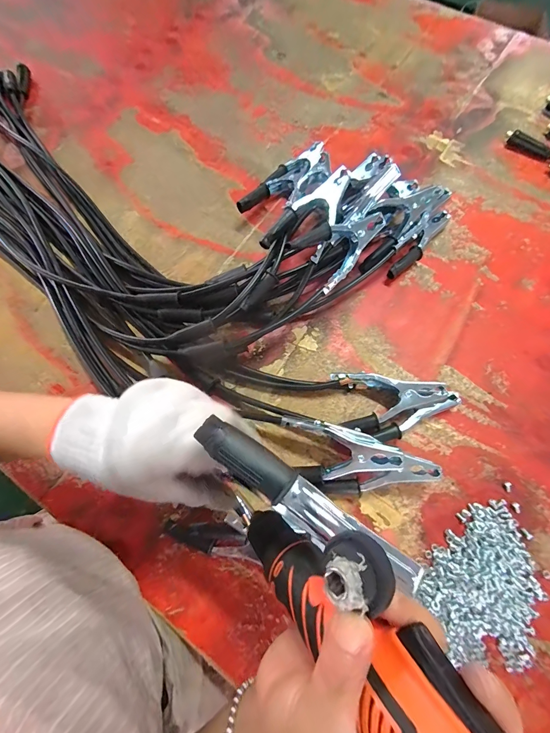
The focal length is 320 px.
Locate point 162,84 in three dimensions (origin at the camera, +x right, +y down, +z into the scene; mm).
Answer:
(-223, -561, 631)

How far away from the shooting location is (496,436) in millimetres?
408

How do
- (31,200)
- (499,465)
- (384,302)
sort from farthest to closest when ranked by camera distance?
(31,200) > (384,302) > (499,465)

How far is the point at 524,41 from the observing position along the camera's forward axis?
686 millimetres

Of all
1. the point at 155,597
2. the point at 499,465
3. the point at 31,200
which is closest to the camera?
the point at 155,597

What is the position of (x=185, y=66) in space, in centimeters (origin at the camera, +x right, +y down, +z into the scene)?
(-18.8, -62.8, 66.5)

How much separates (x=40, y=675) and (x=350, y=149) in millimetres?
729

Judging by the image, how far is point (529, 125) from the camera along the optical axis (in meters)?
0.589

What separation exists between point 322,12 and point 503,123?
19.78 inches

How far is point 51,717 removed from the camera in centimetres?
15.6

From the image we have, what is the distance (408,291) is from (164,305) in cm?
35.5

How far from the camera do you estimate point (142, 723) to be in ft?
0.590

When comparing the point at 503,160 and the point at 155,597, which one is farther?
the point at 503,160

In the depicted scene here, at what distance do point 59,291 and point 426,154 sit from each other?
65.8cm

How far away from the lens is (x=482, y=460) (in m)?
0.396

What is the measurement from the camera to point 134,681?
0.199 meters

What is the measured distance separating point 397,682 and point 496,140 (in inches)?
30.71

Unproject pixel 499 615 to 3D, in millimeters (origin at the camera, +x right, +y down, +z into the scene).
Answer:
(234, 259, 332)

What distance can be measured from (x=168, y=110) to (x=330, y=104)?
314 mm

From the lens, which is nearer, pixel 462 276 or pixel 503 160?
pixel 462 276

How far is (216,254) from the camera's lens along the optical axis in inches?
19.74

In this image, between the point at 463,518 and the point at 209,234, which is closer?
the point at 463,518

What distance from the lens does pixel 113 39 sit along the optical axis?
0.675m
